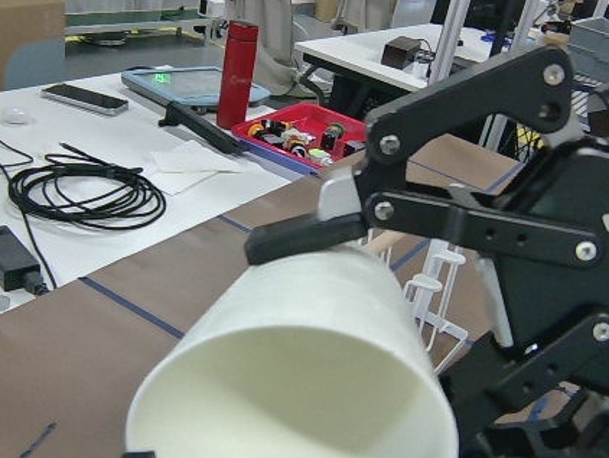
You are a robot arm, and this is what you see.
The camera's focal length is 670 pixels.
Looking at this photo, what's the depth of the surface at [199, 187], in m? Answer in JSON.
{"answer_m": 1.17}
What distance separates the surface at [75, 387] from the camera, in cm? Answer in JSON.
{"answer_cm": 60}
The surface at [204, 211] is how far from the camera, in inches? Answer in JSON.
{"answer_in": 43}
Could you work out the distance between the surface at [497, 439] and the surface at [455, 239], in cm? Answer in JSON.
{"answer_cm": 7}
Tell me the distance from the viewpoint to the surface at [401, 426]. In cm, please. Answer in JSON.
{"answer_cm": 19}
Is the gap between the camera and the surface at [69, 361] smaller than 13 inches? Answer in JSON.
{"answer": false}
